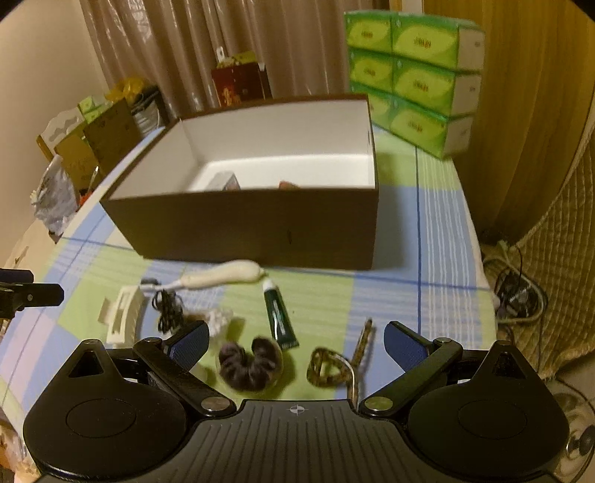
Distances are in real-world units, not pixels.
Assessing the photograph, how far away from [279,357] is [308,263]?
11.6 cm

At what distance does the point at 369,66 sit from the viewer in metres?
0.407

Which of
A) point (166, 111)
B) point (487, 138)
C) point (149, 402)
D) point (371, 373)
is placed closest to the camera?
point (149, 402)

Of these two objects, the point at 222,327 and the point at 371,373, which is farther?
the point at 222,327

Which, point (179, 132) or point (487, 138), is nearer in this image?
point (179, 132)

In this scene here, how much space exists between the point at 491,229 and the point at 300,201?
741 mm

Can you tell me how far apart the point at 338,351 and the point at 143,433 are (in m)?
0.228

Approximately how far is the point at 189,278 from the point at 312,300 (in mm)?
152

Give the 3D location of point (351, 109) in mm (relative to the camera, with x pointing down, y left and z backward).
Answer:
(-219, -83, -365)

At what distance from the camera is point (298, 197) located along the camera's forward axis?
23.1cm

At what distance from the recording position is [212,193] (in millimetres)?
246

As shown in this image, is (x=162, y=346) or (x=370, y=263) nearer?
(x=162, y=346)

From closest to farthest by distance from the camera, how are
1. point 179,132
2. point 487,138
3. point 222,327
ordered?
point 222,327 < point 179,132 < point 487,138

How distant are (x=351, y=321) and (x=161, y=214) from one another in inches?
9.21

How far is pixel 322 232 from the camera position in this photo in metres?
0.262

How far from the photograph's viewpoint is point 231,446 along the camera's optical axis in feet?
0.143

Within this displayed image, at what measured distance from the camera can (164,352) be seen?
8.6 centimetres

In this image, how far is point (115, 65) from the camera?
0.999 meters

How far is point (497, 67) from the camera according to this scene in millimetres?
370

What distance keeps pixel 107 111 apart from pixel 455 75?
130.1 cm

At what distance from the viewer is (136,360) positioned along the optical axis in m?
0.075

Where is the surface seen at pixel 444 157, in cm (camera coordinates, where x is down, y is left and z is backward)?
(-16.8, -25.0, -39.7)

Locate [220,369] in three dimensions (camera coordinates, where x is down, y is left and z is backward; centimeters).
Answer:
(9.6, 6.4, -21.8)
